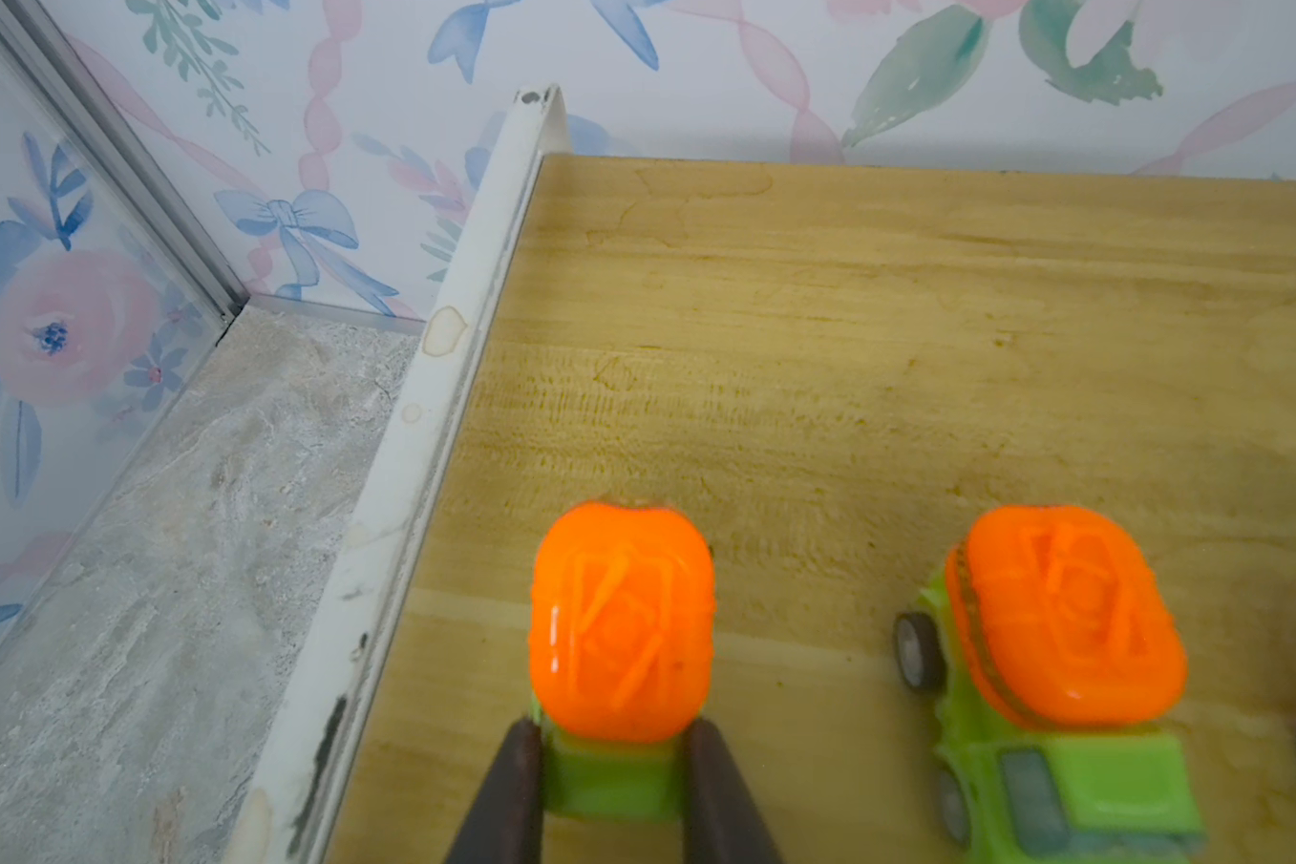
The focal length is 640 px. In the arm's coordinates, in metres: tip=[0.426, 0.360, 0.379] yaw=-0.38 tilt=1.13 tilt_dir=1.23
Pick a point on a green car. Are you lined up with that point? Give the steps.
Green car: at (621, 621)
Going straight down, the gripper lands at: (603, 755)
Offset right in the picture ≈ 0.004 m
Offset up in the picture ≈ 0.010 m
Picture right, in the arm's axes = (cos(yaw), sin(yaw)) = (cos(-0.38), sin(-0.38)) = (0.929, -0.371)
Picture up, in the arm's axes = (-sin(yaw), cos(yaw)) = (0.371, 0.929)
Move = offset right * picture right + offset up * picture up = 0.004 * (0.929, -0.371) + 0.010 * (0.371, 0.929) = (0.007, 0.008) m
New position = tip + move = (0.426, 0.360) + (0.007, 0.008) = (0.433, 0.368) m
Distance to move = sqrt(0.007^2 + 0.008^2) = 0.011 m
Lined up (within 0.02 m)? 0.011 < 0.02, so yes
